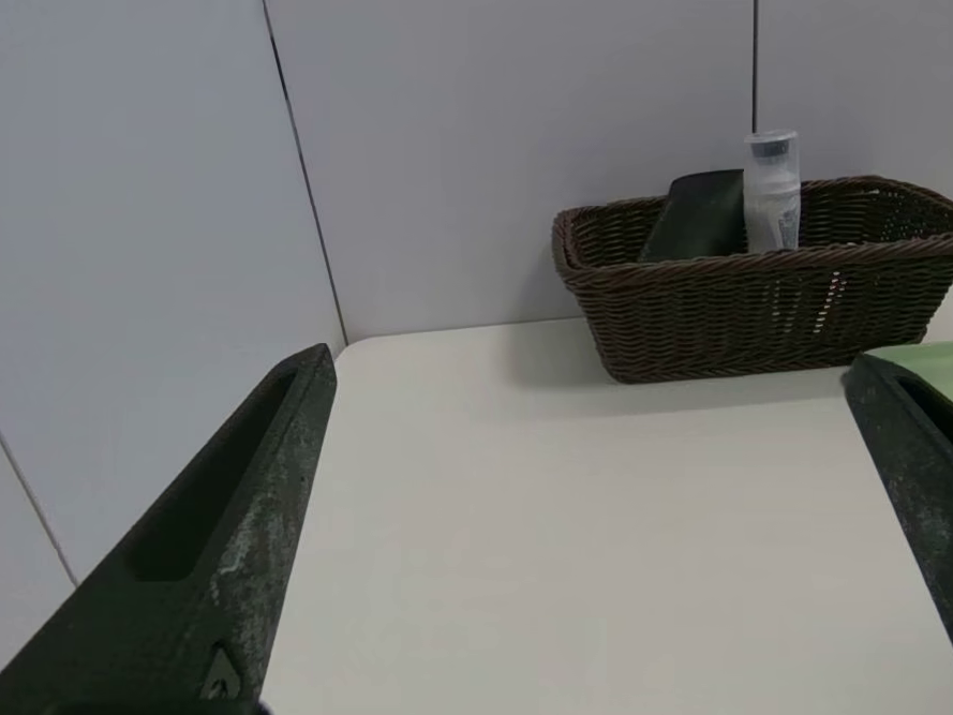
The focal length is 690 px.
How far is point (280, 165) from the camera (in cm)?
57.6
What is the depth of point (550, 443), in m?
0.461
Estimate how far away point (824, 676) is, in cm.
26.7
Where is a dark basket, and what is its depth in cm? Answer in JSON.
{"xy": [735, 314], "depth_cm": 48.0}
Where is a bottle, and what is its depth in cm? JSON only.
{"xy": [774, 162], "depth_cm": 48.4}
